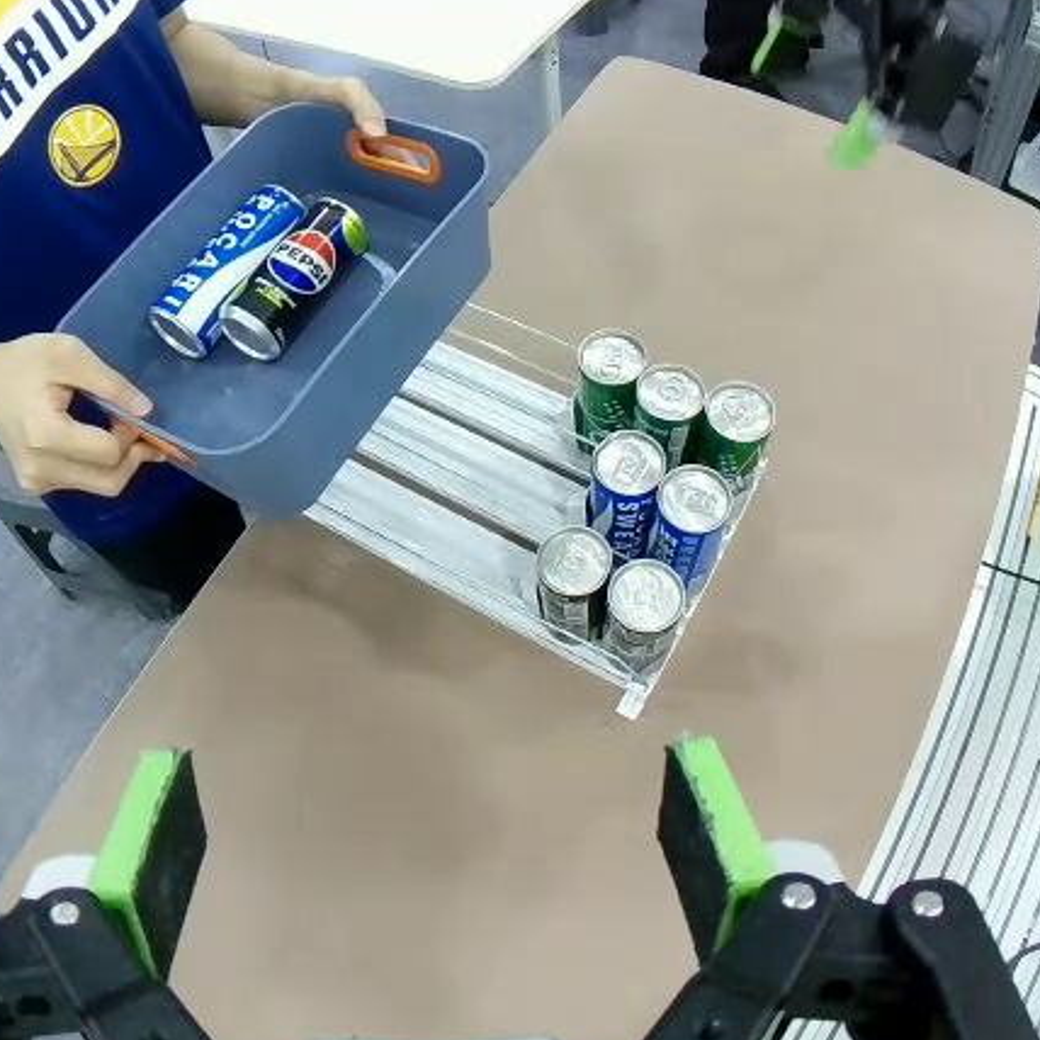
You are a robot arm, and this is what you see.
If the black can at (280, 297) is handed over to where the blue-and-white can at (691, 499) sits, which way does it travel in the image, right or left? Right
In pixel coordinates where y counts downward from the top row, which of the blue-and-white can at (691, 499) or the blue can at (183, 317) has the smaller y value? The blue can
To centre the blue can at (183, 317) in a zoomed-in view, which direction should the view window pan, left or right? Left
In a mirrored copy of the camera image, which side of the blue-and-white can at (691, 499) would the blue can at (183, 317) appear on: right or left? Right
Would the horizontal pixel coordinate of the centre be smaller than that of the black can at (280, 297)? No
